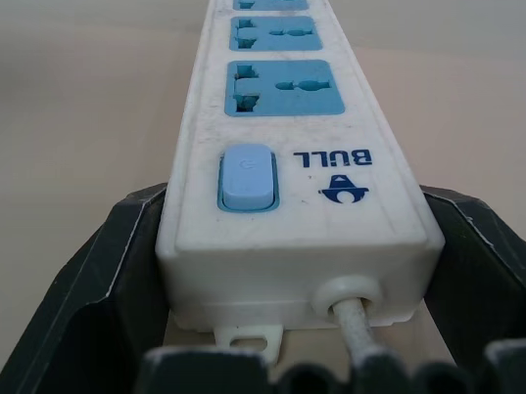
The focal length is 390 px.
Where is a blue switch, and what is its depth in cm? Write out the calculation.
Location: (245, 177)
Edges: (219, 177), (276, 177)
Apparent span = 276 - 219 = 57 px
True span ≈ 1.2 cm
Depth = focal length · true span / apparent span = 390 · 1.2 / 57 = 8.2 cm
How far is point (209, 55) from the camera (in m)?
0.130
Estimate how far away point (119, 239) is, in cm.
6.6
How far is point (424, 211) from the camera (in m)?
0.076
